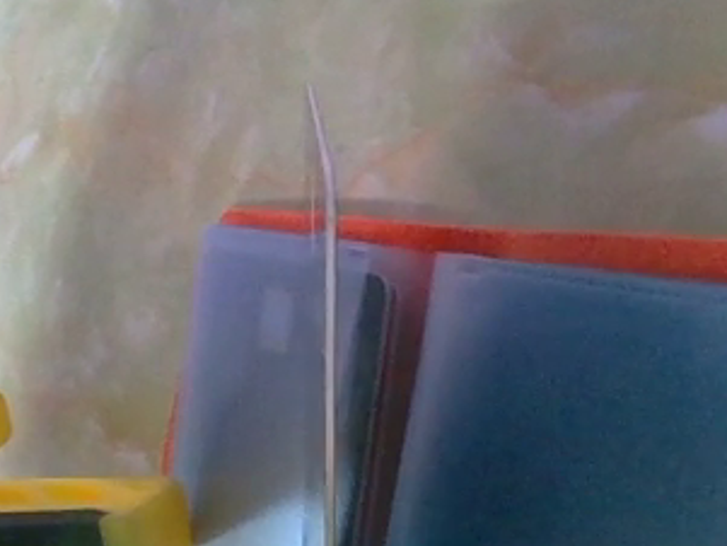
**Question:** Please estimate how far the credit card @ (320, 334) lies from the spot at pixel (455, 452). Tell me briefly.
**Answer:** Just about 0.035 metres.

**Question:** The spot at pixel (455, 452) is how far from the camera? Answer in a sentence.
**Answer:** I'd say 0.129 metres.

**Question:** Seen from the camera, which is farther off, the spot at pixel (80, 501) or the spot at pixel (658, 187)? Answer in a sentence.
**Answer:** The spot at pixel (80, 501) is deeper.

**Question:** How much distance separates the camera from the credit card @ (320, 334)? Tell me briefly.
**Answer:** Close to 0.154 metres.

